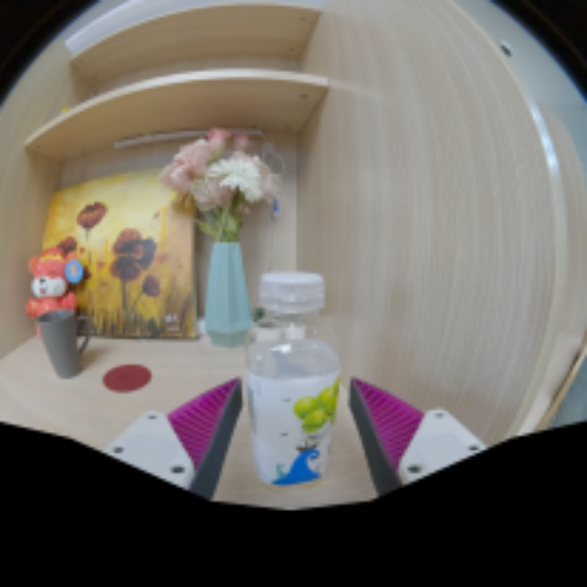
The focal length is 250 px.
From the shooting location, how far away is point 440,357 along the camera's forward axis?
0.16 metres

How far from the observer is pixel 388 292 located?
9.36 inches

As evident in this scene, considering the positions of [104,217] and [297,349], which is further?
[104,217]

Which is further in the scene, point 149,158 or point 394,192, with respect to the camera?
point 149,158

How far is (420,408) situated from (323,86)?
49.4 cm

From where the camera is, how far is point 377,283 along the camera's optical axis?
25.8 cm

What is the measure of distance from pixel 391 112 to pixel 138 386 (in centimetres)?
47.7

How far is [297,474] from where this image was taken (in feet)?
0.51

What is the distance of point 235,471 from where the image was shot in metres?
0.18

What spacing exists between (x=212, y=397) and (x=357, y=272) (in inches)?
9.22

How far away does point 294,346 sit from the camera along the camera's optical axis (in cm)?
14.3

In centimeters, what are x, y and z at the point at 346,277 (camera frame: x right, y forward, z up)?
(7.3, 33.9, 2.1)

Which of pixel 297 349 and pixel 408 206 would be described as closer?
pixel 297 349

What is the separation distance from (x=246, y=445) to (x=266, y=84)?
21.14 inches

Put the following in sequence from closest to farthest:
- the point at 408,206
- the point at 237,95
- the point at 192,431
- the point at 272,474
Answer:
1. the point at 192,431
2. the point at 272,474
3. the point at 408,206
4. the point at 237,95

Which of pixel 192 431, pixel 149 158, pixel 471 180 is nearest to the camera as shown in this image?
pixel 192 431

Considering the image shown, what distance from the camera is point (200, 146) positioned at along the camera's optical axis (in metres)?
0.36

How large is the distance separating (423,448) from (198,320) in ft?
1.75

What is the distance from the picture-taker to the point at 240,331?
468 millimetres

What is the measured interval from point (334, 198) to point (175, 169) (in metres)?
0.29

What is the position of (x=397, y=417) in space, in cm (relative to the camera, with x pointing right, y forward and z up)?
(5.1, 10.4, -6.1)

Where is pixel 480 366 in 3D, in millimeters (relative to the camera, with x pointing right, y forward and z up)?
(122, 123, -49)

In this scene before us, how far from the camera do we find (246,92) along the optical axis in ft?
1.13
